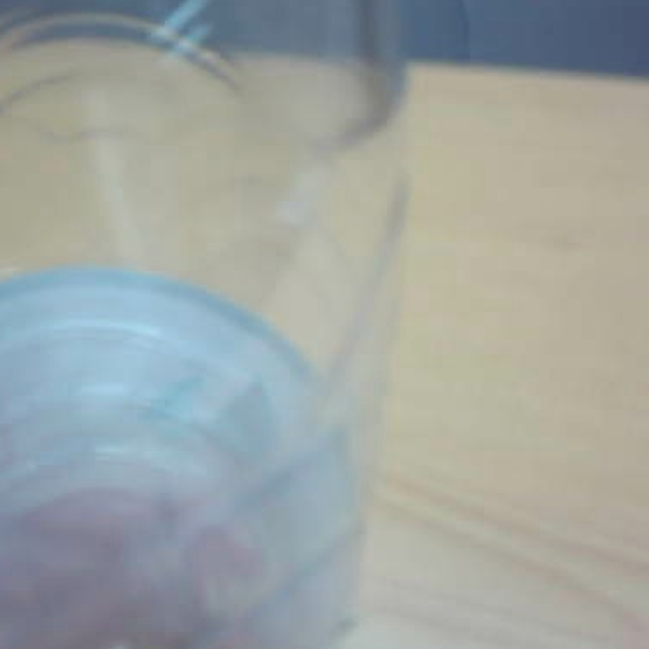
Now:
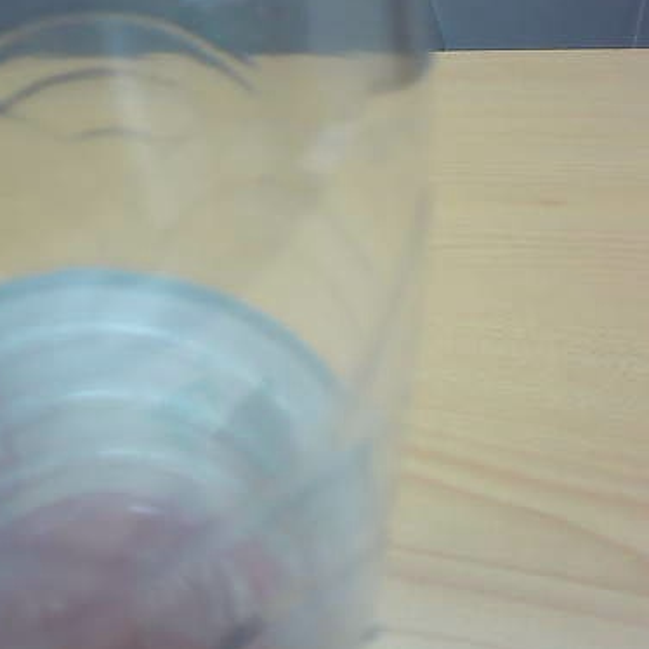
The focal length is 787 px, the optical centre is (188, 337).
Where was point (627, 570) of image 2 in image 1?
[612, 623]
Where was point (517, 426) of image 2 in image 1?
[520, 473]
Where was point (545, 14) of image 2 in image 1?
[572, 13]
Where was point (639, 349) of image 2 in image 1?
[640, 404]
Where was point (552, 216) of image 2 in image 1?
[567, 259]
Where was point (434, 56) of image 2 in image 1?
[462, 76]
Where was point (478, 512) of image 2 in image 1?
[478, 557]
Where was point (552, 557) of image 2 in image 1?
[544, 606]
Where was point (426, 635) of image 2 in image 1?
out of view
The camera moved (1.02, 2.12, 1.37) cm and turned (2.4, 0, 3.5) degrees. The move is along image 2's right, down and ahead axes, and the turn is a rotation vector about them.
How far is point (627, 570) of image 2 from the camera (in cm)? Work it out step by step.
Same point in image 1: (612, 623)
Lens distortion: small
Corrected for the turn = (612, 623) rotated by (-2.4, 0, -3.5) degrees = (637, 634)
Disparity in y = 634 - 570 = 64 px
Pixels from centre = 634 - 337 = 297 px
Depth = (focal length * move down - pixels from centre * move ahead) / disparity = (787 * 2.12 - 297 * 1.37) / 64 = (1668.44 - 406.89) / 64 = 1261.55 / 64 = 19.7 cm
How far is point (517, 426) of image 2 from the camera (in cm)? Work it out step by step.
Same point in image 1: (520, 473)
Lens distortion: small
Corrected for the turn = (520, 473) rotated by (-2.4, 0, -3.5) degrees = (531, 486)
Disparity in y = 486 - 426 = 60 px
Pixels from centre = 486 - 337 = 149 px
Depth = (focal length * move down - pixels from centre * move ahead) / disparity = (787 * 2.12 - 149 * 1.37) / 60 = (1668.44 - 204.13) / 60 = 1464.31 / 60 = 24.4 cm
